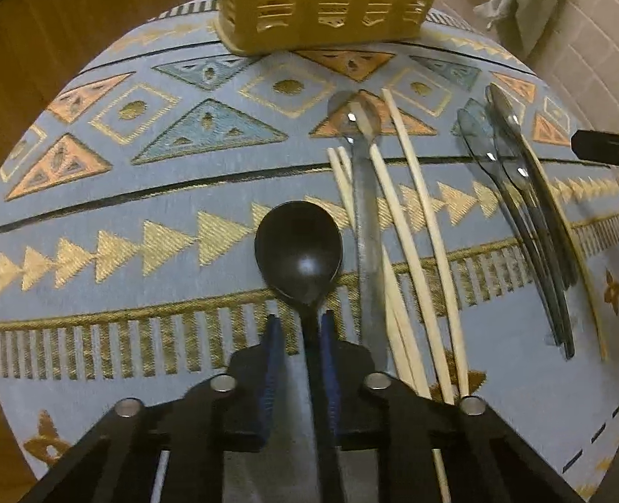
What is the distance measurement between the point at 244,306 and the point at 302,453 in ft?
0.234

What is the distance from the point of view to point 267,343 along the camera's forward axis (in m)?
0.102

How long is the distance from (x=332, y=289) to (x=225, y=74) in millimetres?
156

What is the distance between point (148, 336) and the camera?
0.122 m

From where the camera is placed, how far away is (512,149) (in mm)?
199

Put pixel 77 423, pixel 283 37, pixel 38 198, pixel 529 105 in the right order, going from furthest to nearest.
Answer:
1. pixel 529 105
2. pixel 283 37
3. pixel 38 198
4. pixel 77 423

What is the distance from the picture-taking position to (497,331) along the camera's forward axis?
0.146 metres

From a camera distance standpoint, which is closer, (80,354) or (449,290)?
(80,354)

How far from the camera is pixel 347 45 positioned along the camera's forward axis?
210 millimetres

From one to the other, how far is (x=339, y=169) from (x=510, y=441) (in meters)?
0.145

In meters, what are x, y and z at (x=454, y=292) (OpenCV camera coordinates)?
(0.076, 0.022, 0.151)

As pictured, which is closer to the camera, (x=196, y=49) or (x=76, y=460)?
(x=76, y=460)

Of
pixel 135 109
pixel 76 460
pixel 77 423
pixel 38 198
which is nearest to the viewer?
pixel 76 460

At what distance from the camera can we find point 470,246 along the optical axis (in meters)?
0.161

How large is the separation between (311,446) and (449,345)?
0.270ft

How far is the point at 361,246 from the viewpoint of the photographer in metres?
0.147

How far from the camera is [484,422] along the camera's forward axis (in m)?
0.060

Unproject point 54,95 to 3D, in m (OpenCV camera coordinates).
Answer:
(-0.672, -0.413, 0.536)

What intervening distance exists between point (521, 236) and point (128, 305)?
0.755ft

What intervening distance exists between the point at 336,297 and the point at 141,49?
236mm

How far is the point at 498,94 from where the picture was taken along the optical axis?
0.650 ft

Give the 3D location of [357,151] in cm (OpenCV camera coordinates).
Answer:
(2.7, -5.7, 17.0)

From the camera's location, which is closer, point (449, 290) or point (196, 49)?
point (449, 290)
